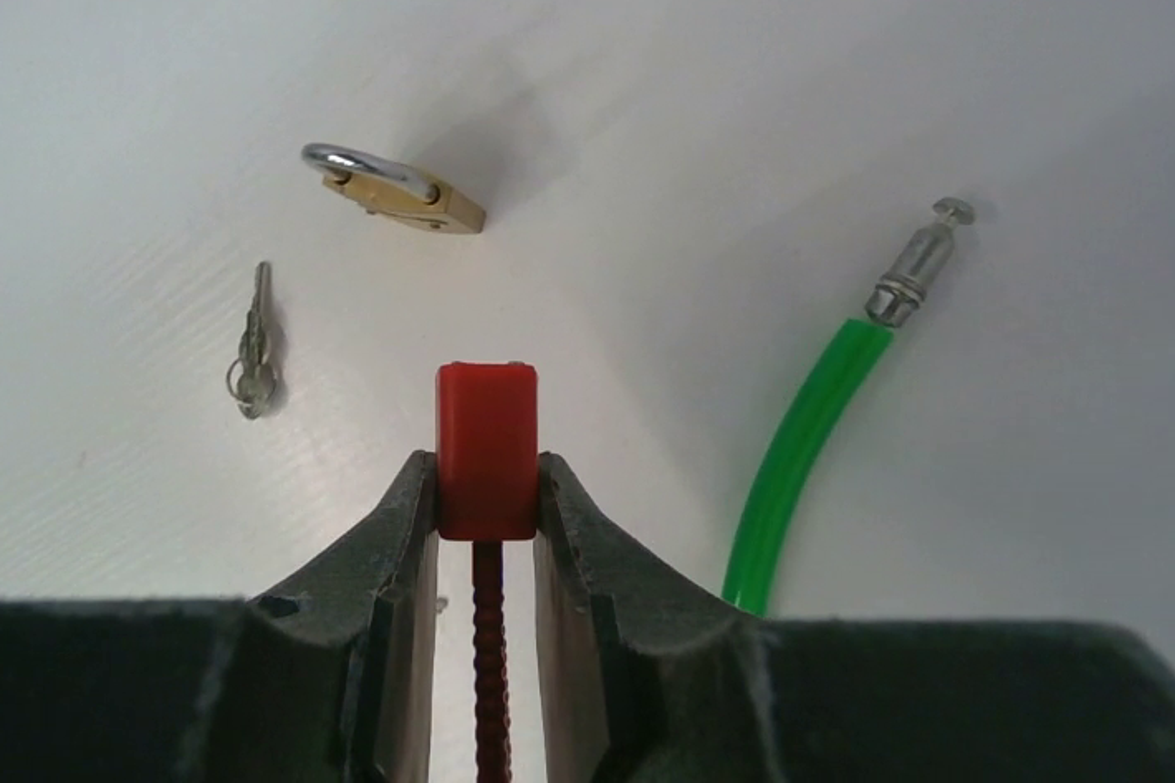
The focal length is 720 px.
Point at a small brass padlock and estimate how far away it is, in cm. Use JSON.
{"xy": [402, 194], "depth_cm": 18.1}
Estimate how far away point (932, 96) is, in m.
0.18
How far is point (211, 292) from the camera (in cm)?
23.7
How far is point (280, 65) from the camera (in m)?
0.23
